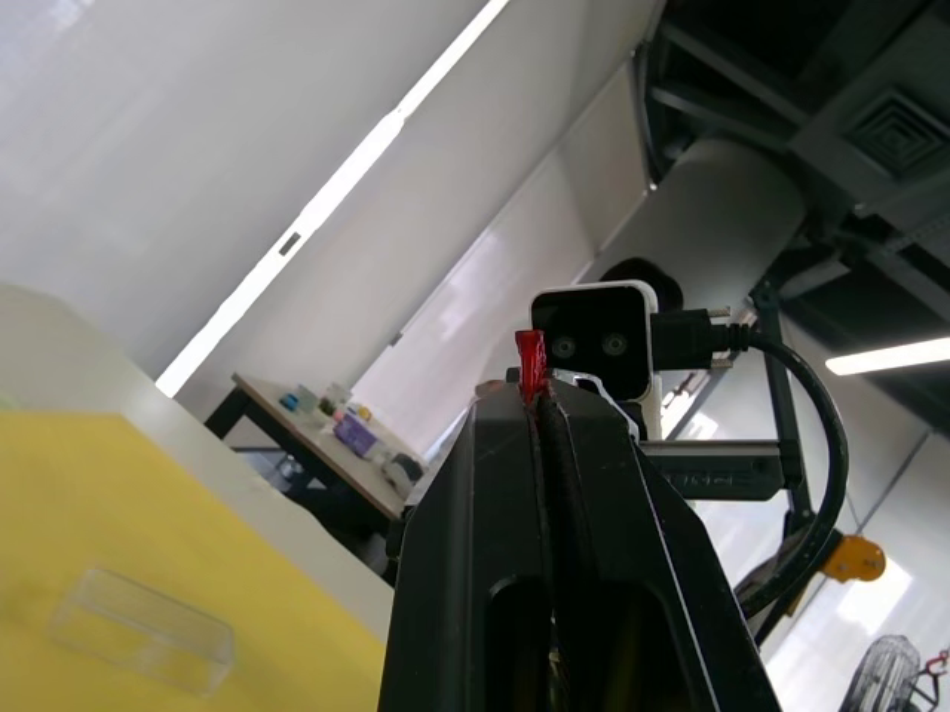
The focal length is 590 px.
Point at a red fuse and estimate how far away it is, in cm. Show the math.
Pixel: (530, 361)
Opposite edges: (529, 329), (534, 394)
Size in the image = sqrt((534 - 529)^2 + (394 - 329)^2) = 65 px
True size: about 1.1 cm
Depth = focal length * true size / size in the image = 590 * 1.1 / 65 = 10.0 cm
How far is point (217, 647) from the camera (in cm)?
35.4
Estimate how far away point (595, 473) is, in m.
0.07
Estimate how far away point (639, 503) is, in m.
0.06
